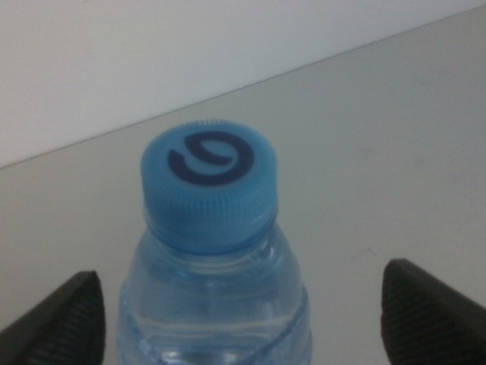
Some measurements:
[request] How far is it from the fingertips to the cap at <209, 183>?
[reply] 9.2 inches
